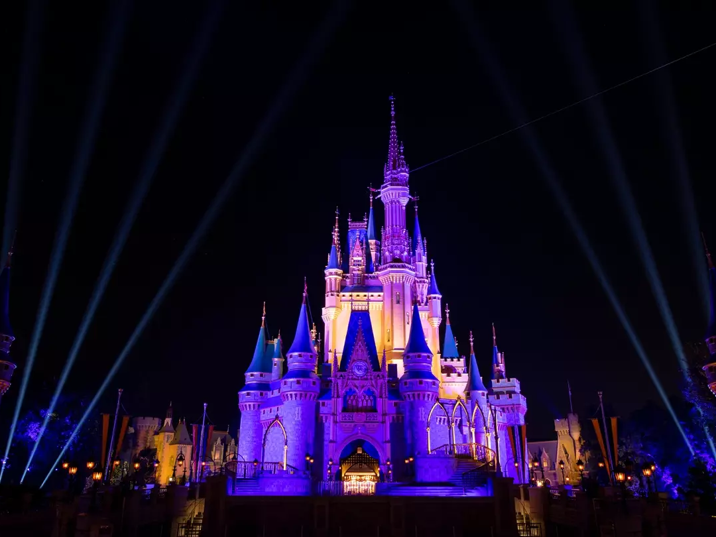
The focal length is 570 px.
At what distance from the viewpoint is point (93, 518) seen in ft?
65.4

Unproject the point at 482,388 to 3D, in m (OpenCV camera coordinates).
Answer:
(12.43, 11.92, 56.16)

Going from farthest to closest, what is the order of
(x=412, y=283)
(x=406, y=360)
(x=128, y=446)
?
1. (x=128, y=446)
2. (x=412, y=283)
3. (x=406, y=360)

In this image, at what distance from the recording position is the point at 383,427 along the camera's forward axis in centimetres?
4664

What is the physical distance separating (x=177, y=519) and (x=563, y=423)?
2322 inches

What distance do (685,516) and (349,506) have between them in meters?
16.7

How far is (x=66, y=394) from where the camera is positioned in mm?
50183

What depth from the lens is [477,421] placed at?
180ft

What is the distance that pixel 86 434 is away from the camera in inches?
2115

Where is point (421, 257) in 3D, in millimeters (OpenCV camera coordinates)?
(7433, -1260, 66261)

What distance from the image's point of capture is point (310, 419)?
46.3m

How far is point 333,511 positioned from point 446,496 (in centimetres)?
690

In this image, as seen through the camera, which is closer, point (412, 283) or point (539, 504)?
point (539, 504)

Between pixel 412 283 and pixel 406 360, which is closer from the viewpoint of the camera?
pixel 406 360

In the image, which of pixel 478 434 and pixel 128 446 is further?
pixel 128 446

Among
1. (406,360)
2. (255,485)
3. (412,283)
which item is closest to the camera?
(255,485)

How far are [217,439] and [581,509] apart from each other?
61296 mm

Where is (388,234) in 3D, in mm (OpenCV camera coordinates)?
(3496, -3837, 63915)

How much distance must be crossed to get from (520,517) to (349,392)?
19516 mm

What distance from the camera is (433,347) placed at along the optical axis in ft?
196

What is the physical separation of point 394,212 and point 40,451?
41.8 metres

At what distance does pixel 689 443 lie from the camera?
44650mm

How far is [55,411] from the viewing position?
157ft
